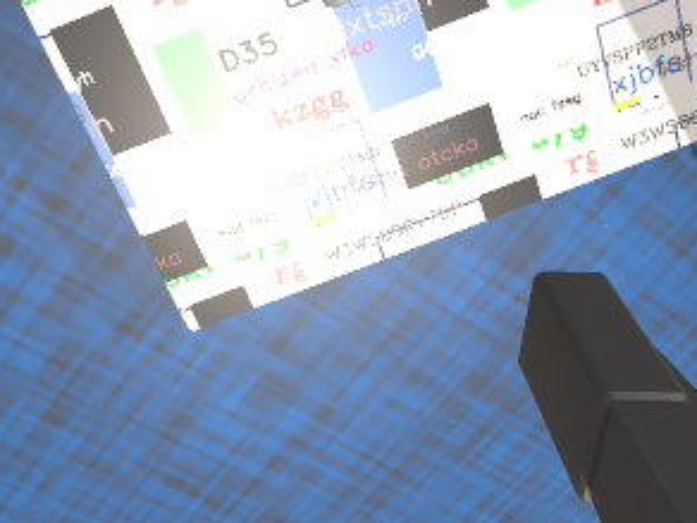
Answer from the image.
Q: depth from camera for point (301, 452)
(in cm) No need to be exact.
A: 30
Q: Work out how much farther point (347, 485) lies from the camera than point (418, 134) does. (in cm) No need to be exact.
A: 9
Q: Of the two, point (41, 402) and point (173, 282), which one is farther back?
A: point (41, 402)
